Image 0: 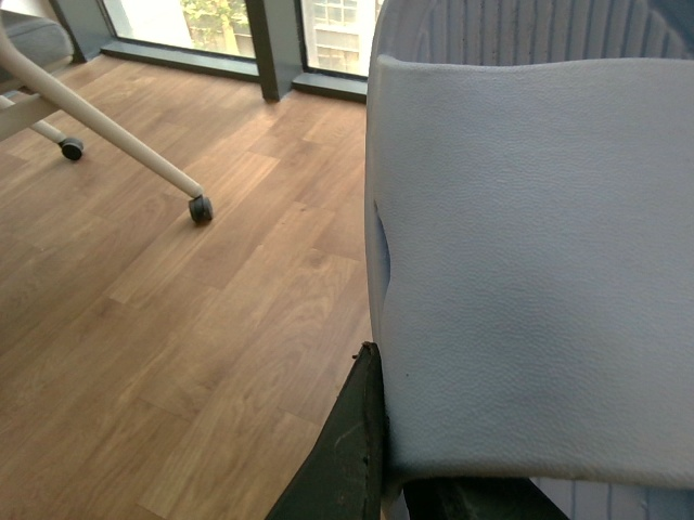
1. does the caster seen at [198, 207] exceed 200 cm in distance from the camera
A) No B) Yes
A
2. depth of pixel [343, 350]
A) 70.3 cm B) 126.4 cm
A
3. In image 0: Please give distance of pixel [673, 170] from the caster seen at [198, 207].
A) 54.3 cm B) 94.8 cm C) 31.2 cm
B
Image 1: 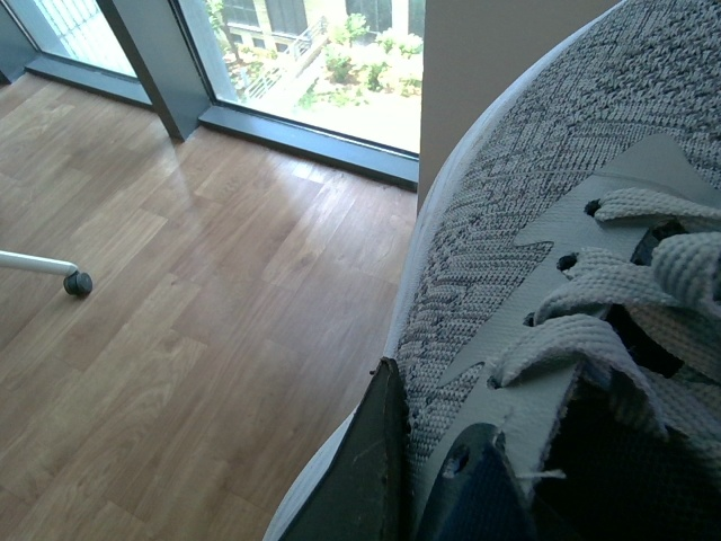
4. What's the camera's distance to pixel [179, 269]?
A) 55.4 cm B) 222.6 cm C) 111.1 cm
C
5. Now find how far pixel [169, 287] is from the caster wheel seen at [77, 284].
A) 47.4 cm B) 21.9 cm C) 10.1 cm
B
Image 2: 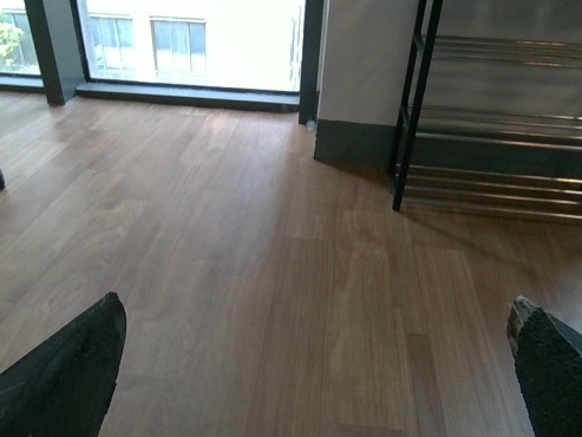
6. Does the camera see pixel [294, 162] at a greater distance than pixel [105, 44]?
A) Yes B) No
B
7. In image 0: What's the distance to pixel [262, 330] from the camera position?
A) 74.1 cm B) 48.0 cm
A
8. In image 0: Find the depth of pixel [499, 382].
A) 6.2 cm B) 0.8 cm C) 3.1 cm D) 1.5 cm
A
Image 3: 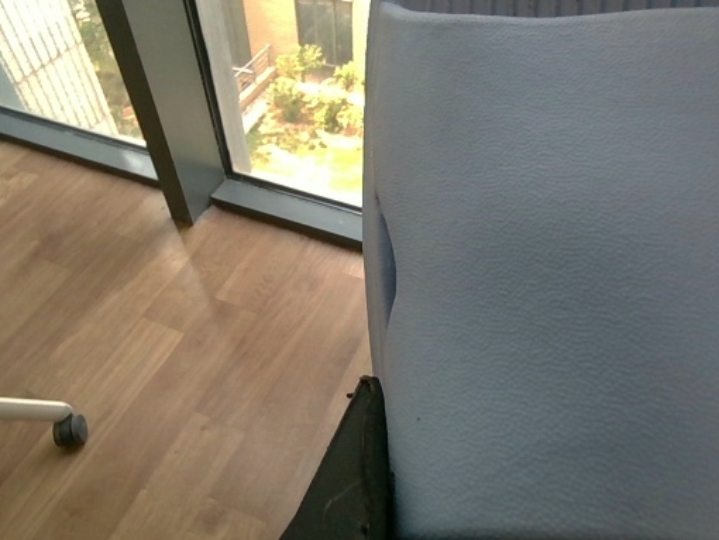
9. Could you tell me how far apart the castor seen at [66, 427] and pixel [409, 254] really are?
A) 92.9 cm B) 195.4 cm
A
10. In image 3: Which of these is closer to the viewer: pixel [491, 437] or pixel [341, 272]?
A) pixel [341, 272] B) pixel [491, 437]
B
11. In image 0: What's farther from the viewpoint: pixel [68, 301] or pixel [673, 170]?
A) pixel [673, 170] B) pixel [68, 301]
B
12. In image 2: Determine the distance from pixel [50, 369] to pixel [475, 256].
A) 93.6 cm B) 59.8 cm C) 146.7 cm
A
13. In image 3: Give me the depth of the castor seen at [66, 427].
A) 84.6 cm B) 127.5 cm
A
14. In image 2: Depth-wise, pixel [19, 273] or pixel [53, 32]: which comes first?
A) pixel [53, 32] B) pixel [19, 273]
B
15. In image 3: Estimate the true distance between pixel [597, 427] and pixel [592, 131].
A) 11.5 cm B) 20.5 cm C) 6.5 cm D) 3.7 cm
D
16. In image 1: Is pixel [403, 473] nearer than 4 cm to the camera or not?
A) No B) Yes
A
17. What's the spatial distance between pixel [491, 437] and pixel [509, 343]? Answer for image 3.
1.1 cm.
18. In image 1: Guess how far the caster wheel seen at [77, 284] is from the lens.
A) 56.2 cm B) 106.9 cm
B
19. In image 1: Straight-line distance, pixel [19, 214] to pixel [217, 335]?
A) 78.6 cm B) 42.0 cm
A
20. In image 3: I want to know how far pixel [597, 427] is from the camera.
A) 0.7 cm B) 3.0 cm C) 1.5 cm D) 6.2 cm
D
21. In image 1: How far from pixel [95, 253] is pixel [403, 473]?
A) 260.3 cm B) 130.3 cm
B
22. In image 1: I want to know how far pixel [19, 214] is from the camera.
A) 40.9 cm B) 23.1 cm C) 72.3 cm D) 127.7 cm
D
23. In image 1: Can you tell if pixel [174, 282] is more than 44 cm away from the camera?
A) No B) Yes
B
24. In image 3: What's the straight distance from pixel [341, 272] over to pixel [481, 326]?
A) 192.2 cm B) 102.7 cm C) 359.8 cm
B
